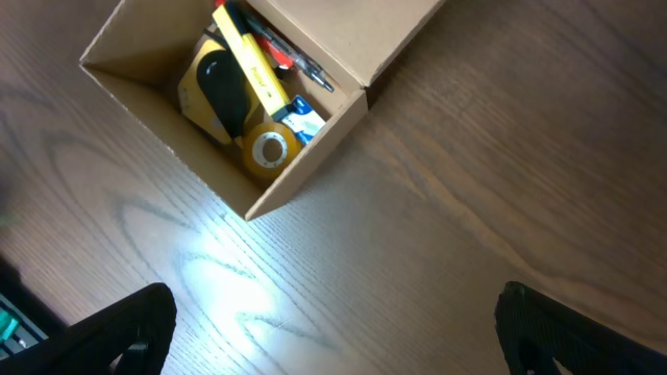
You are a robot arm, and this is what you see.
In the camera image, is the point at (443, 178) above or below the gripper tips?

The point at (443, 178) appears above the gripper tips in the camera image.

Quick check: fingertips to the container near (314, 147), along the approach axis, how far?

Still 16.3 cm.

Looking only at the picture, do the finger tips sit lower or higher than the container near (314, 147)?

In the picture, the finger tips appear lower than the container near (314, 147).

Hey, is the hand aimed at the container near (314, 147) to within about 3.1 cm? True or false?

true

